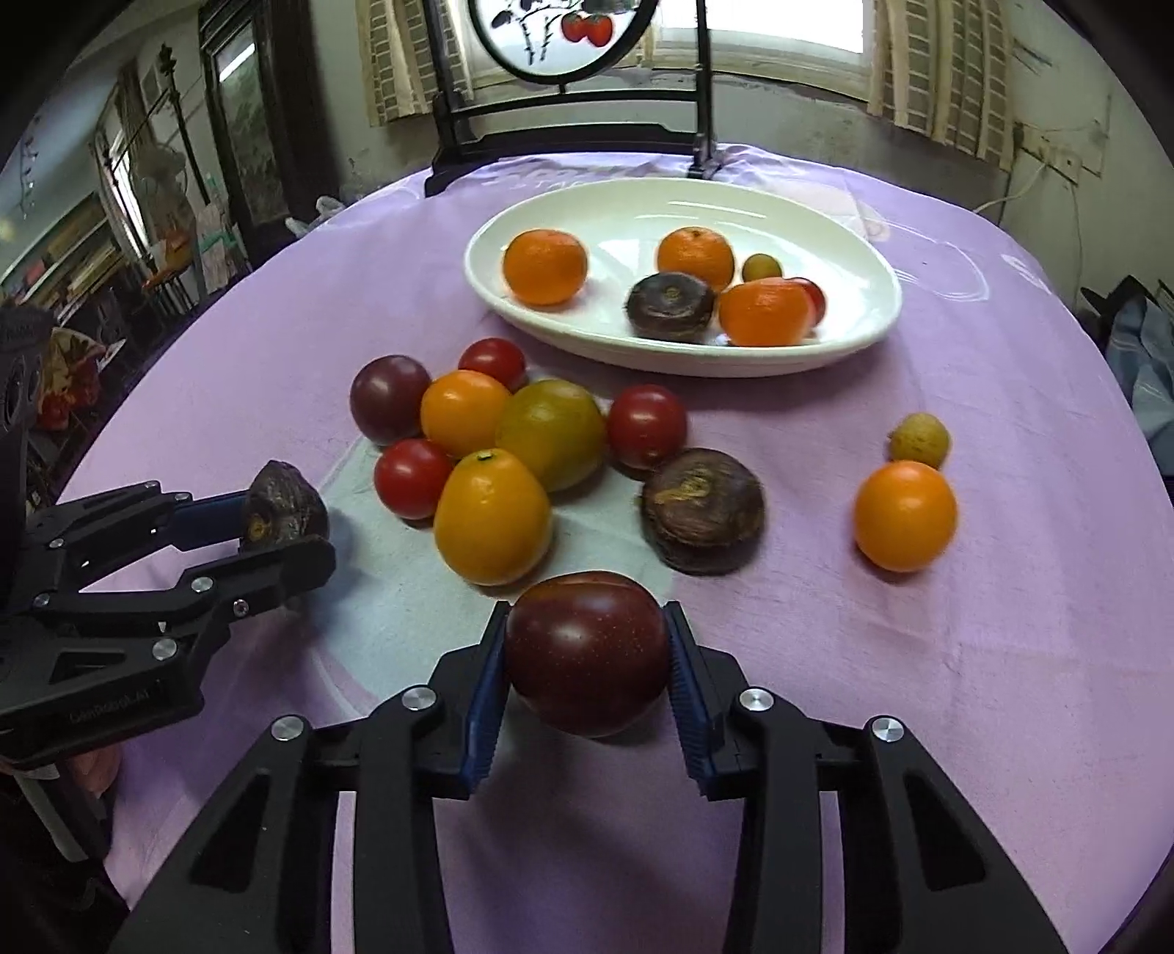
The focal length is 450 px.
The small tan fruit seen at x=919, y=438, as compared with the dark red plum, is found further to the right in the image.
Since the orange fruit seen at x=905, y=514 won't move, the dark red plum must go to the right in the image to meet it.
Looking at the image, the dark red plum is positioned relative to the small tan fruit seen at x=919, y=438 in this vertical direction: down.
